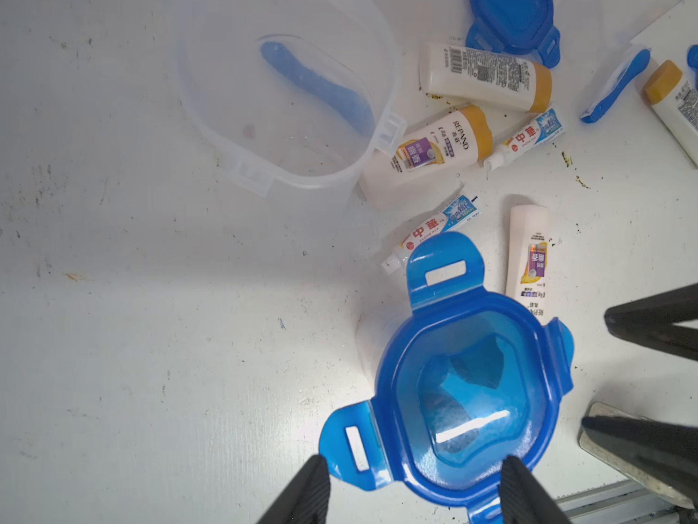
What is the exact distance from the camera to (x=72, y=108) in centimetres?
25.7

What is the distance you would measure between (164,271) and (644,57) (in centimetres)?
48.8

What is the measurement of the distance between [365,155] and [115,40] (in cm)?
18.6

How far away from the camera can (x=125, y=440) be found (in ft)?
0.80

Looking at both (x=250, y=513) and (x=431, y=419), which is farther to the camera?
(x=250, y=513)

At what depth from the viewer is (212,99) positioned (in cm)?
26.6

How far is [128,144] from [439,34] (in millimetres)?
266

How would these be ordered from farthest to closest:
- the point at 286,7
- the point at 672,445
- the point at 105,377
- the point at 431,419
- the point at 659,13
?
the point at 659,13 > the point at 286,7 > the point at 105,377 > the point at 431,419 > the point at 672,445

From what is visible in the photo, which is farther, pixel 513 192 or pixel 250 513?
pixel 513 192

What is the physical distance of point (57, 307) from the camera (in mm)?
247

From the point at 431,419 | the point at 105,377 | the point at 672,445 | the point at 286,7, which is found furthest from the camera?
the point at 286,7

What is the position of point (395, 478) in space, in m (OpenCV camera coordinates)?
(0.020, 0.087, 0.126)

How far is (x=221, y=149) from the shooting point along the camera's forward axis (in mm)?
264

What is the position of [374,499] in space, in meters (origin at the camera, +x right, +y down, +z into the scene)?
(0.023, 0.193, 0.258)

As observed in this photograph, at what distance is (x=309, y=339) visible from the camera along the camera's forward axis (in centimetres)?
26.1

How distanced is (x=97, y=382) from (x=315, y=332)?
0.15 meters

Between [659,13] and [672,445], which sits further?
[659,13]

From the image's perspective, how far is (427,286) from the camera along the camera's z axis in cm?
13.0

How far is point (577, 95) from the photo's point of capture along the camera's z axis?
30.2cm

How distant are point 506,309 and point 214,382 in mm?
219

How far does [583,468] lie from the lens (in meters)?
0.28

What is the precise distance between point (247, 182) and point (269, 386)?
0.15 m

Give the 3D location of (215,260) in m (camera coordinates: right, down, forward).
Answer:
(-0.098, 0.001, 0.258)
